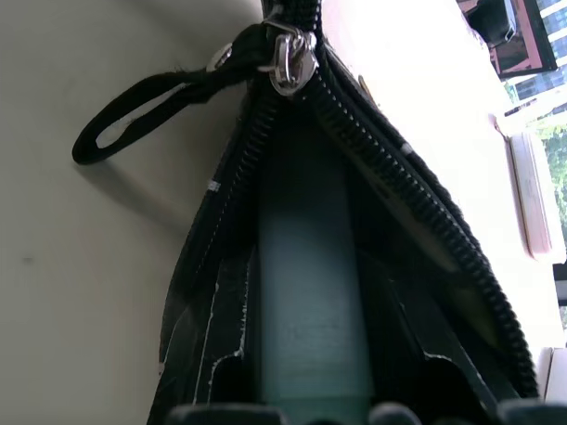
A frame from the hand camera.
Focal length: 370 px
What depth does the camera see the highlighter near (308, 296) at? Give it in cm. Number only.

6.8

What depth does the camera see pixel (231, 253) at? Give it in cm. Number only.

7.7

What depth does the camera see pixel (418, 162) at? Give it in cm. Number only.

7.4

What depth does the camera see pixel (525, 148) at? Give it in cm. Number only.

50.4

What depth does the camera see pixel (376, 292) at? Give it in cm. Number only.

6.9

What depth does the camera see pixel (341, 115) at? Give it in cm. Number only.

7.1

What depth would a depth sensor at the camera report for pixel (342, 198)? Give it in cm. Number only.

8.0

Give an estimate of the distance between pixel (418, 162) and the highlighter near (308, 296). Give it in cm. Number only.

3.5

